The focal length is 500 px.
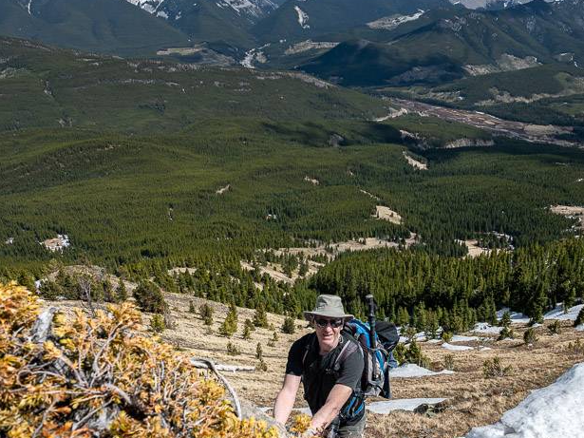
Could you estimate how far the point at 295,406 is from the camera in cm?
2230

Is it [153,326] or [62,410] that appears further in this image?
[153,326]

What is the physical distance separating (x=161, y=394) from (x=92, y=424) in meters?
0.79

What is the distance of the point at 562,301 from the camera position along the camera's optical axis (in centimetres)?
7159

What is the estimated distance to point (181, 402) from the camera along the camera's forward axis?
19.6 feet

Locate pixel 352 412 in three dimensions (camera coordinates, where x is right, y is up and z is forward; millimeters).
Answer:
(1080, -3438, 8695)

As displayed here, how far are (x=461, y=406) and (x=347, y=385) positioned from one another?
1178cm

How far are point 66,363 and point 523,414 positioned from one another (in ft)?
29.6

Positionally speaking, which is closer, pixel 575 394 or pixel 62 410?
pixel 62 410

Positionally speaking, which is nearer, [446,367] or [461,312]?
[446,367]

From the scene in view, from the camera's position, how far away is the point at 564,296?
69.9 m

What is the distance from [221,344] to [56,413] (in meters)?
36.3

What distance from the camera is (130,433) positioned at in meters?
5.32

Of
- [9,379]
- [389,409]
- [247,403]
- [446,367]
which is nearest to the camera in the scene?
[9,379]

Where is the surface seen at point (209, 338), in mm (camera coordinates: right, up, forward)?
(-6939, -10125, 41860)

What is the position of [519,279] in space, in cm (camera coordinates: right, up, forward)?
(3604, -967, 7757)

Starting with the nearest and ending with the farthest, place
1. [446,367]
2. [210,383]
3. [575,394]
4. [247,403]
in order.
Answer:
[210,383]
[247,403]
[575,394]
[446,367]

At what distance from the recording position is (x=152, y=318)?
38555 millimetres

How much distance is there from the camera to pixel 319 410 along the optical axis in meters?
7.57

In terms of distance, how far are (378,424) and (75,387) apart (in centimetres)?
1408

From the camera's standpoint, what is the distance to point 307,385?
8.63m

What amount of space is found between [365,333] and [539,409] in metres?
4.29

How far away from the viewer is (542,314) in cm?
6338
